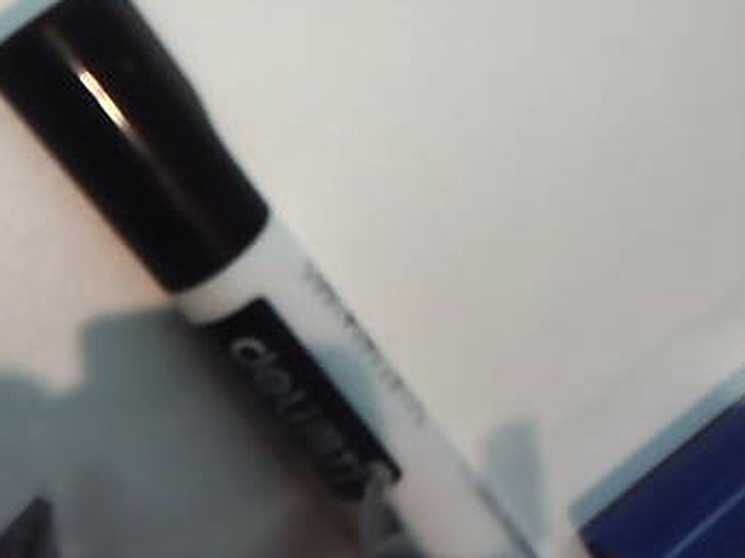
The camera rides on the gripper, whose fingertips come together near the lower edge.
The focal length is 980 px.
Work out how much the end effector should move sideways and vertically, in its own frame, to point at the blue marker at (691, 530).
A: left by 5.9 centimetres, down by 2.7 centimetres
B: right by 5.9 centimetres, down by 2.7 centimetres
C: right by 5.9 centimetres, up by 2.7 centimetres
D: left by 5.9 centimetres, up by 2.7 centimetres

B

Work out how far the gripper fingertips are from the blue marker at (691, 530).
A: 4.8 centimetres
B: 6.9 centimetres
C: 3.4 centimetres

B

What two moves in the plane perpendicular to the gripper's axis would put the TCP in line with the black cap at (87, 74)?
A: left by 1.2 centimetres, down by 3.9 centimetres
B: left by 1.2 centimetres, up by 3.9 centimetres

B

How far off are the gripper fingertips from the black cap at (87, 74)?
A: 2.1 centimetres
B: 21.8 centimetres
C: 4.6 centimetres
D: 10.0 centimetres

C

